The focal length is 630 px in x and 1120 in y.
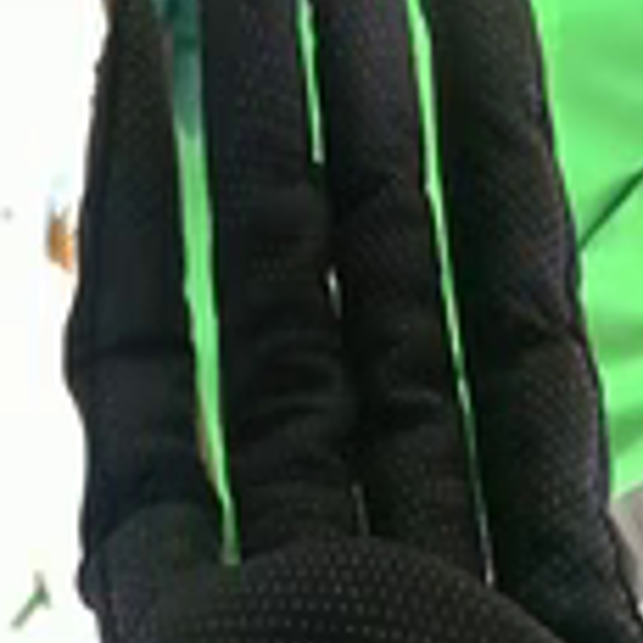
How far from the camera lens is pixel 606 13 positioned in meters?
1.434

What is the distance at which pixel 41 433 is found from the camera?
28.8cm

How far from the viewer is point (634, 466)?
5.101 feet

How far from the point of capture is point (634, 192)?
57.52 inches

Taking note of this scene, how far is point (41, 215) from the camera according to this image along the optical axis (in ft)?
1.043

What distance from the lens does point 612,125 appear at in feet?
4.762

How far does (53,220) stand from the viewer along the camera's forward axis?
12.84 inches

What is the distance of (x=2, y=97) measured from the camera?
0.997 feet
